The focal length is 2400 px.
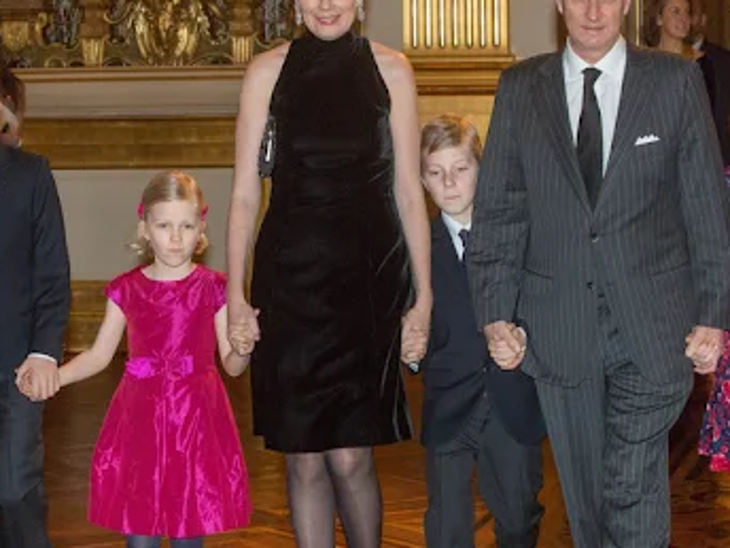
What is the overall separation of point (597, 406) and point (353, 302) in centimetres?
56

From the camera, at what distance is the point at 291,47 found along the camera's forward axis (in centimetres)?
510

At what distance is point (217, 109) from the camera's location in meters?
13.0

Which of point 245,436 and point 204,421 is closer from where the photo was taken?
point 204,421

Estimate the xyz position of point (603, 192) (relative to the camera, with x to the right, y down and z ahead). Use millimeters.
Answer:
(494, -169, 4965)

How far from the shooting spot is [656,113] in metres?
4.98

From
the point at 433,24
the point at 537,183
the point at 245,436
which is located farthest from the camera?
the point at 433,24

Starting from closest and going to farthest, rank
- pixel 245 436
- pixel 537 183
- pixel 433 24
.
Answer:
pixel 537 183, pixel 245 436, pixel 433 24

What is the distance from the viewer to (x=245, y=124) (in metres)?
5.07

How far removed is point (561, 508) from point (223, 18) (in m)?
6.10

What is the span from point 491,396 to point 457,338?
0.15 meters

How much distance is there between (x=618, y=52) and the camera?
16.6 ft

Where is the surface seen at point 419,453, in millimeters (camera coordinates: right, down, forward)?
(197, 653, 8738)

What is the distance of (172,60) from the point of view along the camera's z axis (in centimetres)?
1303

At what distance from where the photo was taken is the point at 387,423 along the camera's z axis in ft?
16.9

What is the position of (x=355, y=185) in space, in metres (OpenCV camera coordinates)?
(-0.02, -0.19, 5.06)

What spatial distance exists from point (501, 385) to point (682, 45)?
15.0 ft

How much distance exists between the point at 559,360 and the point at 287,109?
778 millimetres

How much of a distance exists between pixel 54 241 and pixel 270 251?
25.6 inches

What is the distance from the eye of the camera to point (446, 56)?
11796 millimetres

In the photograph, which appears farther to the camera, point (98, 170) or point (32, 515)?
point (98, 170)

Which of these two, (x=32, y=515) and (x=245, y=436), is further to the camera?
(x=245, y=436)

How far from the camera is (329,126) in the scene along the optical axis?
5.04 meters
